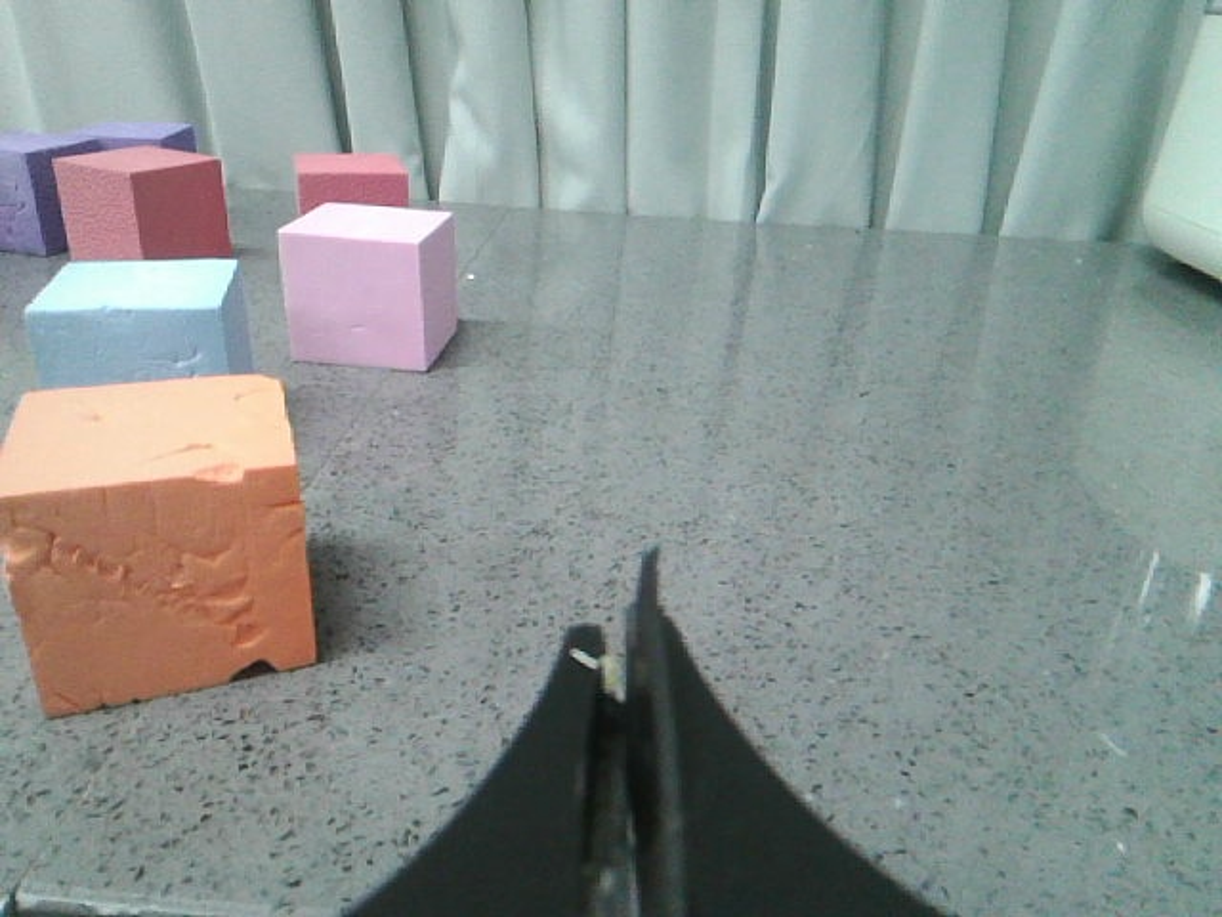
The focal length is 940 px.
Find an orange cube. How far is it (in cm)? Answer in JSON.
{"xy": [155, 535], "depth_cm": 21.5}
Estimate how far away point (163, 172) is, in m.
0.515
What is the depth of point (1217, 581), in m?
0.304
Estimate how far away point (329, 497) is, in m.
0.324
